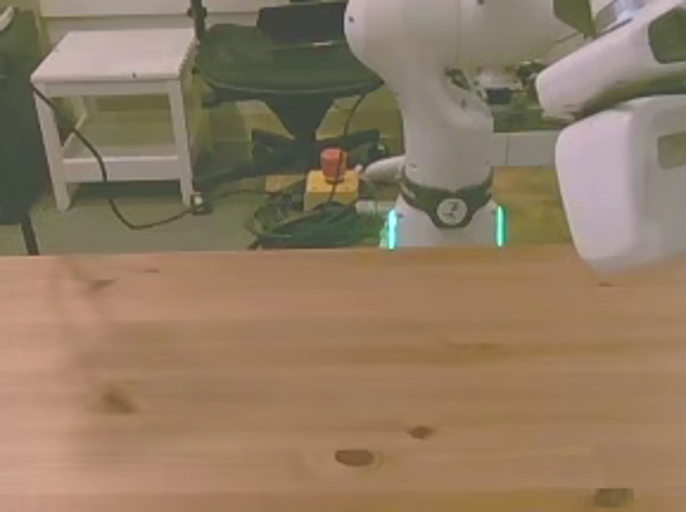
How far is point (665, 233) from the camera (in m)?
0.418
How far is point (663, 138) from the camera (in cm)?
42.9
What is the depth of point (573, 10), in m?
0.536
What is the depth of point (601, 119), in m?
0.417
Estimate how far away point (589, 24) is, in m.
0.546
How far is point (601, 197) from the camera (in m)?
0.418
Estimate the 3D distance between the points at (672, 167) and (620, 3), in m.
0.089
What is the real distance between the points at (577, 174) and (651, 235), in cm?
4.4
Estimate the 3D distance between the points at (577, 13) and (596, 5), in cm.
6.8
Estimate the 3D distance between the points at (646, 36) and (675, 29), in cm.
1.8
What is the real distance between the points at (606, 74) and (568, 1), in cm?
13.3
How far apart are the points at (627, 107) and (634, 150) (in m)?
0.019
